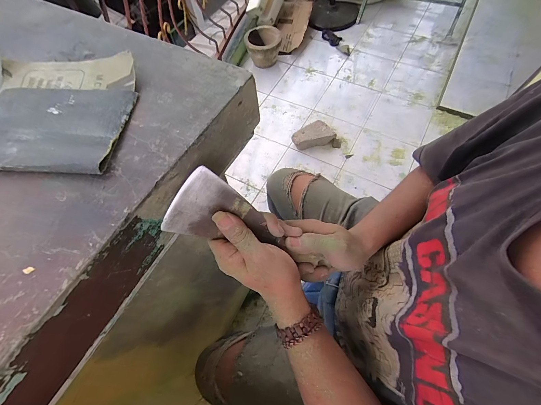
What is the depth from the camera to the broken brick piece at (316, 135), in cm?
131.4
